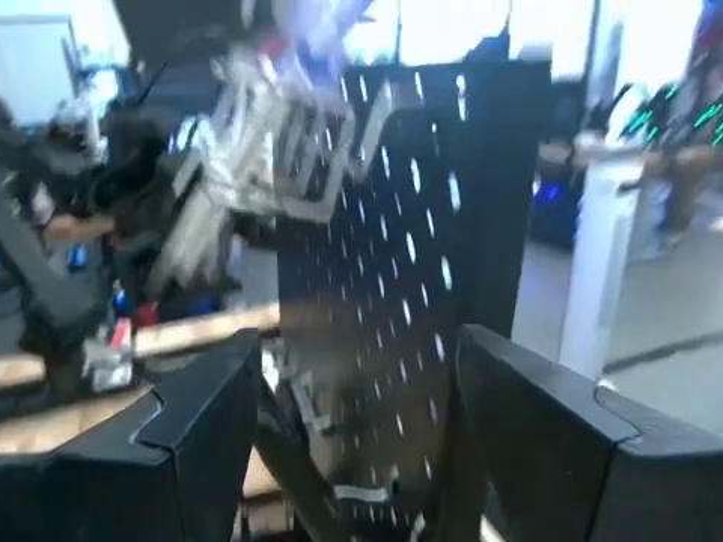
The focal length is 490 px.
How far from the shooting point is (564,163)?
10.429 feet

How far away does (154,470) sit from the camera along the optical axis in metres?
0.054

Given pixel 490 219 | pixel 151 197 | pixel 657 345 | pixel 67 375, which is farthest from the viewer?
pixel 657 345

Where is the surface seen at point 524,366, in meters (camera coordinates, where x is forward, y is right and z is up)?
(0.087, 0.028, -0.017)

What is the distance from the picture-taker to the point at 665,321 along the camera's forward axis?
8.482 feet

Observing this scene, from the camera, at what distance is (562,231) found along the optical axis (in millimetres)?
3375

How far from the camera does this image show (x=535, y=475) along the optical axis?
0.078 metres

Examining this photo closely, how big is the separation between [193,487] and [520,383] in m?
0.053

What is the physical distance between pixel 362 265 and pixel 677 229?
3884 millimetres

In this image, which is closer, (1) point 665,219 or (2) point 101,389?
(2) point 101,389

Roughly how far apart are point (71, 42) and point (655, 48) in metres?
4.258

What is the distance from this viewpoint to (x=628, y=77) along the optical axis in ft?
10.918

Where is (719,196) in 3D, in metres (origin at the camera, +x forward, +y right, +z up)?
(3.970, 2.770, 0.580)

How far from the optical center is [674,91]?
10.757 ft

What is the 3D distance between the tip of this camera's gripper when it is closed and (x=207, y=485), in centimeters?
4.8

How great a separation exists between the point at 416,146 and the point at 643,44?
384.5cm

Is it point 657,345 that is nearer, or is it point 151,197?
point 151,197

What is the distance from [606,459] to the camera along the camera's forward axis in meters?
0.063

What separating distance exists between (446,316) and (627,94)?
3714 mm

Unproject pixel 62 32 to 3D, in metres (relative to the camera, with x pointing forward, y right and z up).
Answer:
(3.683, -2.372, 1.896)

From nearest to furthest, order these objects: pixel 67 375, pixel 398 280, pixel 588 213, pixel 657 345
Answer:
1. pixel 398 280
2. pixel 67 375
3. pixel 588 213
4. pixel 657 345

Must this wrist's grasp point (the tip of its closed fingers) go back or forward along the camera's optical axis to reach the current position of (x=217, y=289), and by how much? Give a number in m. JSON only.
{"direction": "forward", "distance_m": 0.324}

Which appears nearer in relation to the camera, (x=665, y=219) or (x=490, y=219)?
(x=490, y=219)

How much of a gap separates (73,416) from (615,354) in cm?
228.6

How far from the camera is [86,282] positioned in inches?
25.05

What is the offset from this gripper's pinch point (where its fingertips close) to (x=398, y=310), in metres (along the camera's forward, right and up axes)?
(0.122, 0.014, -0.001)

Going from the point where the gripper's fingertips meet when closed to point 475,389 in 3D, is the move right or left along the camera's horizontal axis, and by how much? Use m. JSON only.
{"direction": "right", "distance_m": 0.019}
